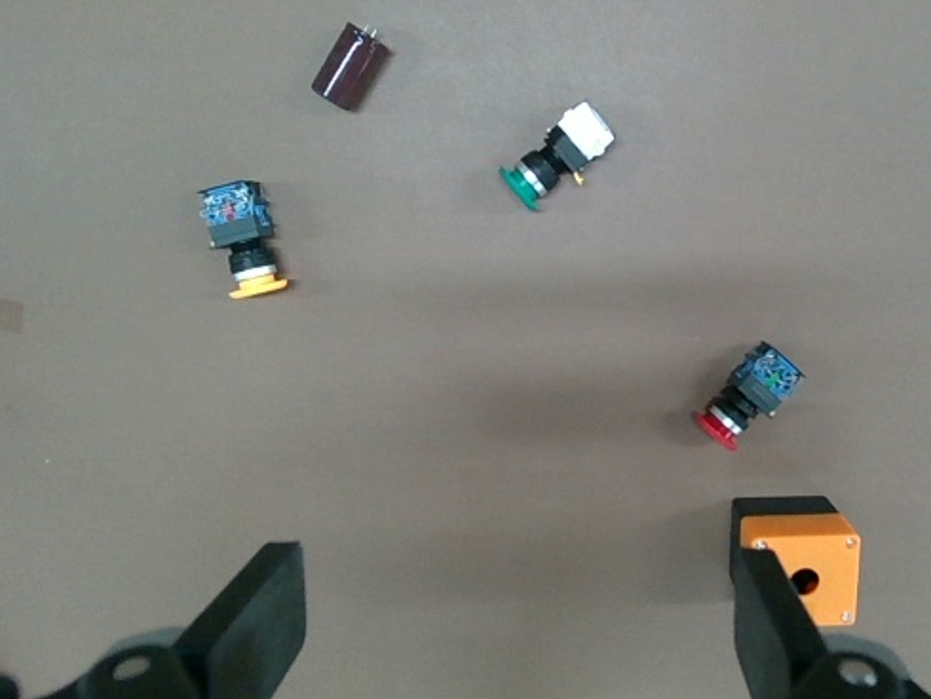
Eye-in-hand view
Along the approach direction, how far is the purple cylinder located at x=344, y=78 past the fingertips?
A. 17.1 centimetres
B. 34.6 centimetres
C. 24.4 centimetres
B.
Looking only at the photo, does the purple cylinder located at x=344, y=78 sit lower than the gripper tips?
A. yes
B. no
B.
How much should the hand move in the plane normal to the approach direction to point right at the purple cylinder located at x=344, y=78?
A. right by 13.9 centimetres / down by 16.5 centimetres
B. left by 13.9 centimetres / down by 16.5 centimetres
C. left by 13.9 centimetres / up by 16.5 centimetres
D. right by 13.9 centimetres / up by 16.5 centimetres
C.
